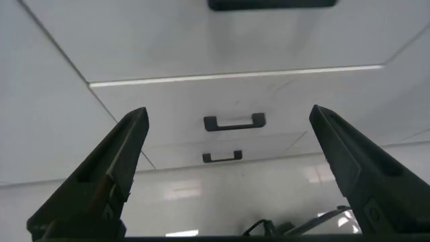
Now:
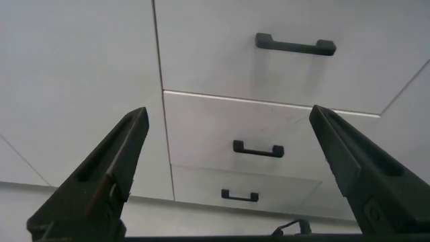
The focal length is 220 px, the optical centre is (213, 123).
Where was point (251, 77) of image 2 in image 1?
[212, 49]
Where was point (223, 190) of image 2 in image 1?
[204, 155]
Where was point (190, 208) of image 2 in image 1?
[175, 169]
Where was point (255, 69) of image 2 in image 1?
[216, 38]
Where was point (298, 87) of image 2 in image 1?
[280, 51]
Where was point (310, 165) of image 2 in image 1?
[294, 122]
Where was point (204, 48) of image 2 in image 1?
[127, 20]
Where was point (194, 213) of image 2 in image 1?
[180, 173]
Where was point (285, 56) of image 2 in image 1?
[259, 14]
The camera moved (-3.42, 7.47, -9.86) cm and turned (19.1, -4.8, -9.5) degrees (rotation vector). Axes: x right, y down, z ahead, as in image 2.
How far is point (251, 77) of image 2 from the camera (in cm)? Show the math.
Match in image 1: (212, 49)
Lens distortion: small
Corrected for the turn = (212, 49) rotated by (-19.1, 4.8, 9.5) degrees = (236, 127)
Disparity in y = 127 - 77 = 50 px
Pixels from centre = 127 - 123 = 4 px
Depth = (focal length * move down - pixels from centre * move ahead) / disparity = (220 * 7.47 - 4 * (-9.86)) / 50 = (1643.4 - (-39.44)) / 50 = 1682.84 / 50 = 33.7 cm
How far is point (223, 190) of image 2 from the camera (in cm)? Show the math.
Match in image 1: (204, 155)
Lens distortion: small
Corrected for the turn = (204, 155) rotated by (-19.1, 4.8, 9.5) degrees = (210, 236)
Disparity in y = 236 - 190 = 46 px
Pixels from centre = 236 - 123 = 113 px
Depth = (focal length * move down - pixels from centre * move ahead) / disparity = (220 * 7.47 - 113 * (-9.86)) / 46 = (1643.4 - (-1114.18)) / 46 = 2757.58 / 46 = 59.9 cm
